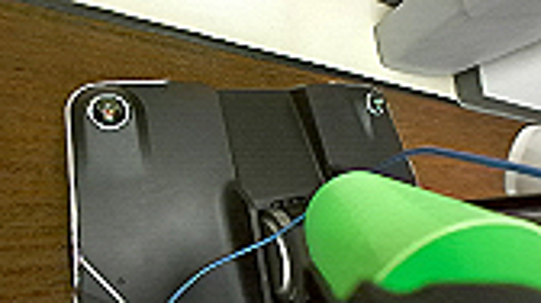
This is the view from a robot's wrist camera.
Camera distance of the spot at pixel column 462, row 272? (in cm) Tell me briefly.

The spot at pixel column 462, row 272 lies at roughly 16.2 centimetres from the camera.

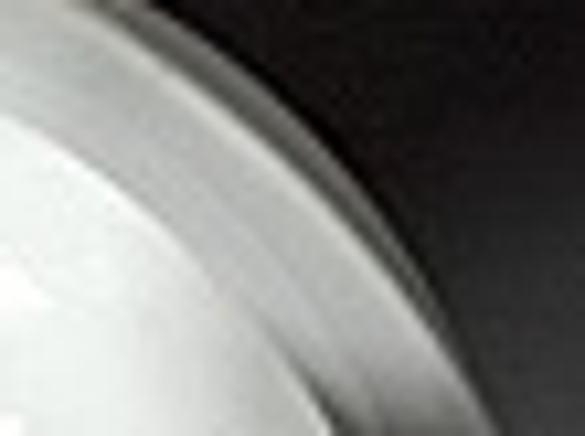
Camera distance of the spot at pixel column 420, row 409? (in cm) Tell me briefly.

The spot at pixel column 420, row 409 lies at roughly 14.3 centimetres from the camera.

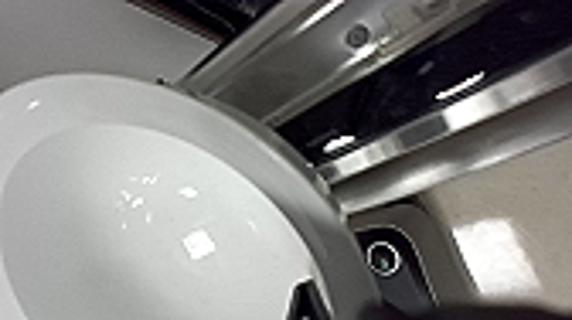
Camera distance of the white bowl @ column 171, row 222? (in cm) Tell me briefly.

The white bowl @ column 171, row 222 lies at roughly 18.5 centimetres from the camera.

